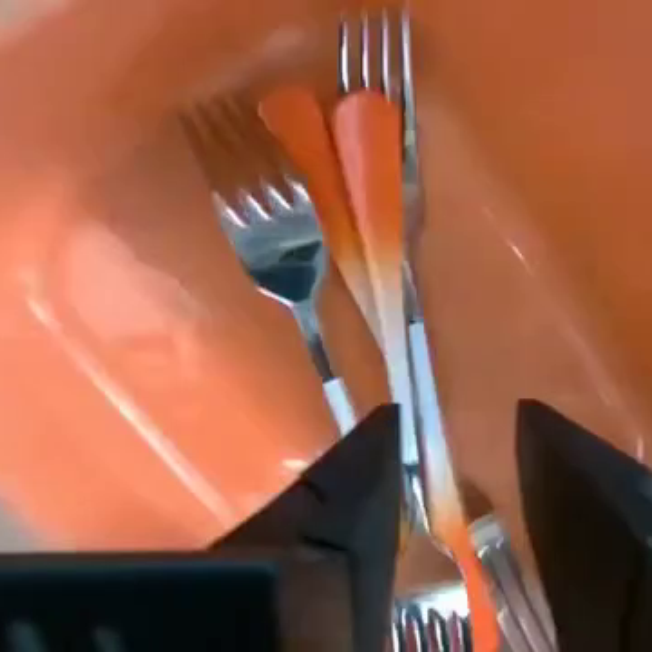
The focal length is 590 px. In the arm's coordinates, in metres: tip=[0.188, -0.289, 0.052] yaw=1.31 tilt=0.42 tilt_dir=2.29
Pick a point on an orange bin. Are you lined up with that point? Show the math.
Orange bin: at (42, 308)
Spot straight below the gripper: (411, 399)
Offset right in the image ≈ -0.087 m
Offset up in the image ≈ 0.021 m
Image right, in the arm's axes = (cos(yaw), sin(yaw)) = (cos(1.31), sin(1.31)) = (0.258, 0.966)
Image up, in the arm's axes = (-sin(yaw), cos(yaw)) = (-0.966, 0.258)
Move = offset right × image right + offset up × image up = -0.087 × (0.258, 0.966) + 0.021 × (-0.966, 0.258) = (-0.043, -0.079) m
Target = tip + move = (0.188, -0.289) + (-0.043, -0.079) = (0.145, -0.368) m
Distance to move = √((-0.043)² + (-0.079)²) = 0.090 m
Lined up (within 0.02 m)? 0.090 ≥ 0.02, so no
